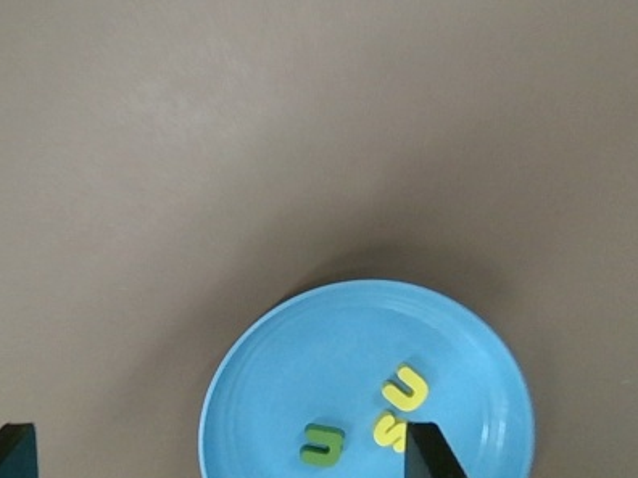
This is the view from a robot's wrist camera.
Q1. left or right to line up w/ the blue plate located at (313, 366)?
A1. right

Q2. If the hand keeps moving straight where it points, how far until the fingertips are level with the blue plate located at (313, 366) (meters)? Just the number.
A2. 0.213

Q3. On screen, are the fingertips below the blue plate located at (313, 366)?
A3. yes

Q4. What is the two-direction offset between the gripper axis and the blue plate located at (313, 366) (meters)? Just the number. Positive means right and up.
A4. [0.041, -0.058]

